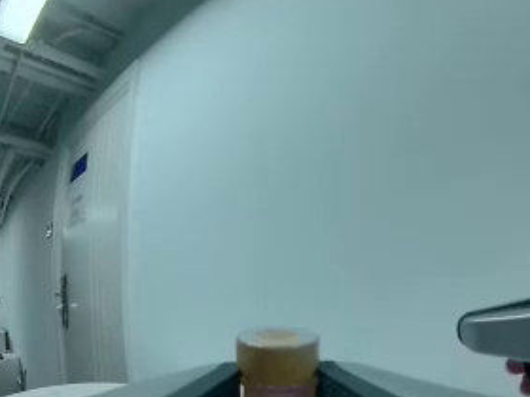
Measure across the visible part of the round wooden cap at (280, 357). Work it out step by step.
Real size ≈ 2.8 cm
Edge pixels: (237, 357), (317, 357)
Size in pixels = 317 - 237 = 80 px
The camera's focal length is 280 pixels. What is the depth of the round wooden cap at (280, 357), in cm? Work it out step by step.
Depth = focal length × real size / size in pixels = 280 × 2.8 / 80 = 9.8 cm
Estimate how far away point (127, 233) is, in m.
1.034
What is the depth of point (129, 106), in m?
1.129
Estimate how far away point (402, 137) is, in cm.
50.8
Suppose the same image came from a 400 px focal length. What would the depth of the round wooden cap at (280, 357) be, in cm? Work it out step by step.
Depth = focal length × real size / size in pixels = 400 × 2.8 / 80 = 14.0 cm
